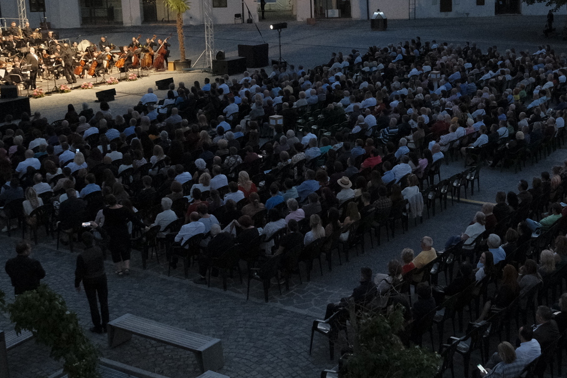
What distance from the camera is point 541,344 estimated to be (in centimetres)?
804

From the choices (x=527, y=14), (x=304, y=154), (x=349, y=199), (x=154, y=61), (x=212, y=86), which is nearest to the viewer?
(x=349, y=199)

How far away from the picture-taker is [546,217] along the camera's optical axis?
11.6 meters

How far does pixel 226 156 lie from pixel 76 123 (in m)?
4.42

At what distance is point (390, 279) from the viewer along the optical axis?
31.6 feet

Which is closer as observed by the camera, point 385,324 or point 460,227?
point 385,324

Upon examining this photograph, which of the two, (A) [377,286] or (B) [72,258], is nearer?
(A) [377,286]

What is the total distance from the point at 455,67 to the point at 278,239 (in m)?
14.5

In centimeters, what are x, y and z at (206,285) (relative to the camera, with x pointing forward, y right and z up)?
(1187, -100, -130)

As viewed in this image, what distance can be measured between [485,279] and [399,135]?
8.03 metres

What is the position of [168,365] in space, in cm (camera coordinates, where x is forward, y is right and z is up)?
(970, -122, -192)

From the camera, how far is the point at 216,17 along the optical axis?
45235 millimetres

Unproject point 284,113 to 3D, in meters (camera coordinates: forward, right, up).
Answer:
(20.13, 0.05, 1.79)

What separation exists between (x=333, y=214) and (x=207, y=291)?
2.03 metres

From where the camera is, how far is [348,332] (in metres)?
8.63

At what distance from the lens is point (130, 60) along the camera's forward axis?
30677mm

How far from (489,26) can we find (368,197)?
31764 mm

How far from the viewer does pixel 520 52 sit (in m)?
32.0

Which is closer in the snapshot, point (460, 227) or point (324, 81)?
point (460, 227)

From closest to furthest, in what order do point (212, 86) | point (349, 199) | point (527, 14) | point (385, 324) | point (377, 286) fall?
point (385, 324)
point (377, 286)
point (349, 199)
point (212, 86)
point (527, 14)

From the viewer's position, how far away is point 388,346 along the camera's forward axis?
6.35m

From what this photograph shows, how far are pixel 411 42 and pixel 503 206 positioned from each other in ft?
63.6

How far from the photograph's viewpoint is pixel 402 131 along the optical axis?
17493mm
